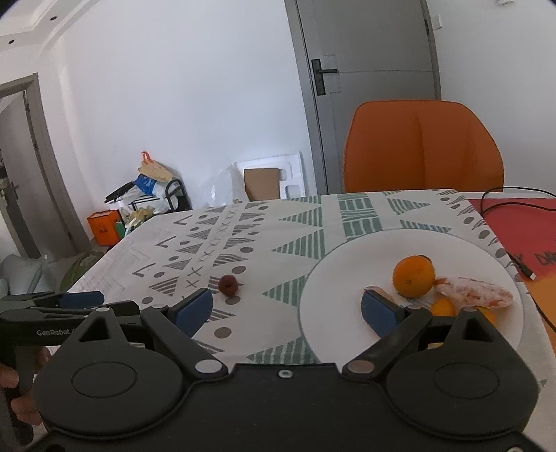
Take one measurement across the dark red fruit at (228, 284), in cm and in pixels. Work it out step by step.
Real span ≈ 2.4 cm
Endpoints: (221, 277), (236, 292)
Span in pixels = sqrt((236 - 221)^2 + (292 - 277)^2) = 21 px
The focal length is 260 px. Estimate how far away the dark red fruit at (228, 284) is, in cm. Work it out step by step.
Distance = focal length * real span / span in pixels = 260 * 2.4 / 21 = 29.7 cm
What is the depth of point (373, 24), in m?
1.121
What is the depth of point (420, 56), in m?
1.162
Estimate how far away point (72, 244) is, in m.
2.148
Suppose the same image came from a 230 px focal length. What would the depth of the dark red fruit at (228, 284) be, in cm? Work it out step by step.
Distance = focal length * real span / span in pixels = 230 * 2.4 / 21 = 26.3 cm
